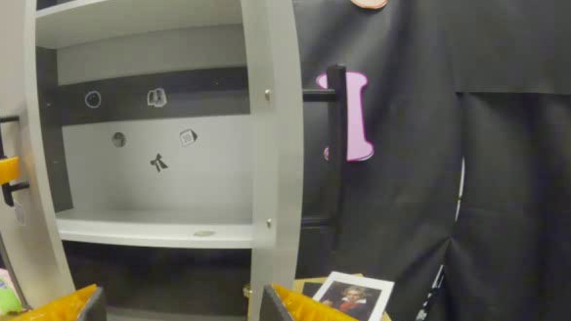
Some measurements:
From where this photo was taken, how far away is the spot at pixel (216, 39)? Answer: Approximately 0.659 m
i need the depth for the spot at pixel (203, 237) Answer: Approximately 0.489 m
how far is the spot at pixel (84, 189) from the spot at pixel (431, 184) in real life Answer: Approximately 1.148 m
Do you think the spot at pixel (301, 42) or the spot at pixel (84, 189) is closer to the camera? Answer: The spot at pixel (84, 189)
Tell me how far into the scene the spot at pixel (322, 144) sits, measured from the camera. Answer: Approximately 0.994 m
